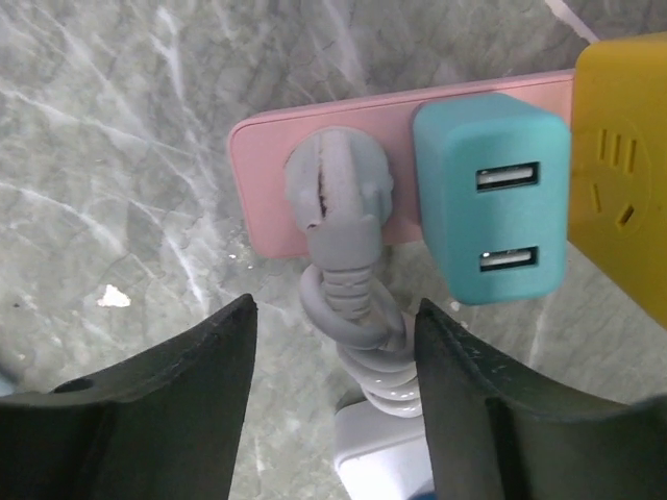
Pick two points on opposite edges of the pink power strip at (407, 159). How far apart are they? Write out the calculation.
True span ≈ 4.2 cm
Endpoints: (398, 92), (418, 239)
Span in the image = √((418 − 398)² + (239 − 92)²) = 148 px
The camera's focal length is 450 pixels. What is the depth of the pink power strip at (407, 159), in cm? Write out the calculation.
Depth = focal length × true span / span in the image = 450 × 4.2 / 148 = 12.8 cm
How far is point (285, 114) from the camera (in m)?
0.124
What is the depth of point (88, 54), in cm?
14.2
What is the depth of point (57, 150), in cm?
15.4
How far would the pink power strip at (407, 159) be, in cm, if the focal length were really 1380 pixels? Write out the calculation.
Depth = focal length × true span / span in the image = 1380 × 4.2 / 148 = 39.2 cm
